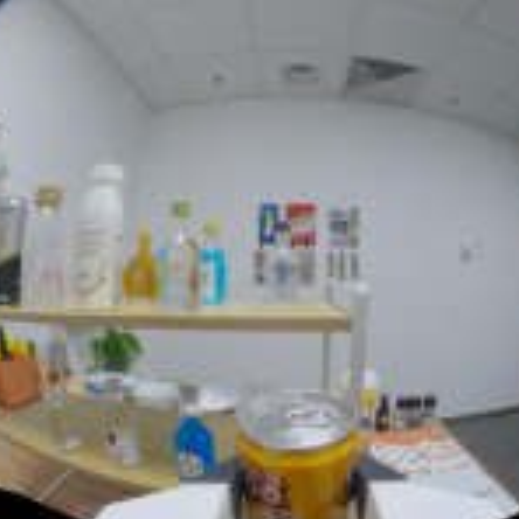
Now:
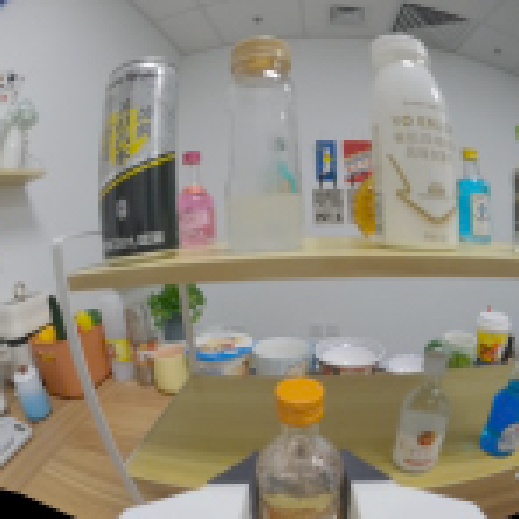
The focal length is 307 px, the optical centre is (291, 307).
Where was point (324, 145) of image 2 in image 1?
[267, 208]
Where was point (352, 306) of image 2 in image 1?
[289, 365]
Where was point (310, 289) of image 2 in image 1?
[248, 346]
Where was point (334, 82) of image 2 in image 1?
[284, 145]
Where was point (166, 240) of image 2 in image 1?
[10, 299]
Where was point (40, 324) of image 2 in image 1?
out of view
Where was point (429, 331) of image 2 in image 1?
hidden
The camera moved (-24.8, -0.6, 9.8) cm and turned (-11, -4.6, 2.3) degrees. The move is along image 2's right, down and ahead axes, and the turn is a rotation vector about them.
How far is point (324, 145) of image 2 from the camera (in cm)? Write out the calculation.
Match in image 1: (267, 208)
Lens distortion: too large to triangulate
Depth: about 177.0 cm
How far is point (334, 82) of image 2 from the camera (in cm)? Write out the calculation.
Match in image 1: (284, 145)
Lens distortion: too large to triangulate
Depth: about 164.4 cm
